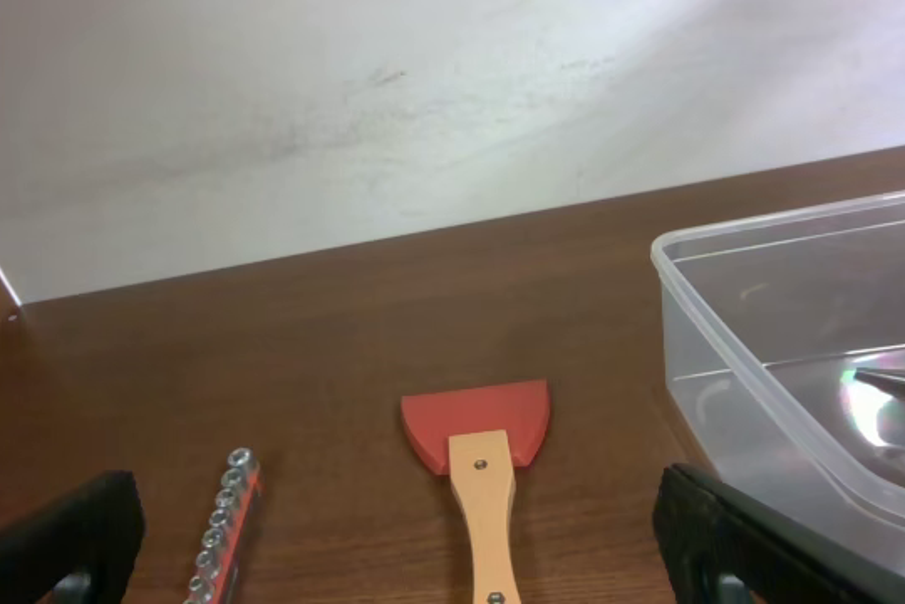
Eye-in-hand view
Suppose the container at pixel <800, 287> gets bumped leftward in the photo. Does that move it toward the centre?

Yes.

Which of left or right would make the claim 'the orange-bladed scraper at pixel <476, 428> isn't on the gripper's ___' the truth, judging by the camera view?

Left.

